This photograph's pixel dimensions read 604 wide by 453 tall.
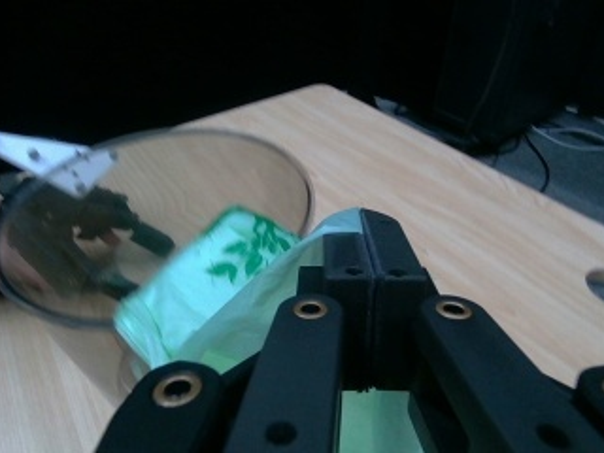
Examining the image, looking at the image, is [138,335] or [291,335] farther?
[138,335]

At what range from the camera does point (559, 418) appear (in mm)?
46

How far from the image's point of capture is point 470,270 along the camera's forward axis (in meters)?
0.40

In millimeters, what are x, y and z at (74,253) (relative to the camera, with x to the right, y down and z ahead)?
(-142, 17, 260)

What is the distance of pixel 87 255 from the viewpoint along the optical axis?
27.1cm

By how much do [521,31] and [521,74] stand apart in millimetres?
195

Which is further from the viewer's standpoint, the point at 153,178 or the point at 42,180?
the point at 153,178

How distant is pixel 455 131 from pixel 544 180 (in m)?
0.39

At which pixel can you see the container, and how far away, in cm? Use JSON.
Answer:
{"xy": [151, 227], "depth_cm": 30.7}

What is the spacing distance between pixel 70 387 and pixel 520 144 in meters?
1.91

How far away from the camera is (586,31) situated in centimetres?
165.3

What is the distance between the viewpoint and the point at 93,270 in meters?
0.28

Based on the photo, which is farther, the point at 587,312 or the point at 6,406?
the point at 587,312

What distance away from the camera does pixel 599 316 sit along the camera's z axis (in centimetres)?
35.0

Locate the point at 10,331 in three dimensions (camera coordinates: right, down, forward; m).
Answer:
(-0.248, 0.089, 0.356)

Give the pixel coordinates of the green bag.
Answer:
(231, 274)

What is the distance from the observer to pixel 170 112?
4.059ft

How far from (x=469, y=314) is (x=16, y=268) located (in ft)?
0.70

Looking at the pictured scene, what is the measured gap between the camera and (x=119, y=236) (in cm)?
29.2
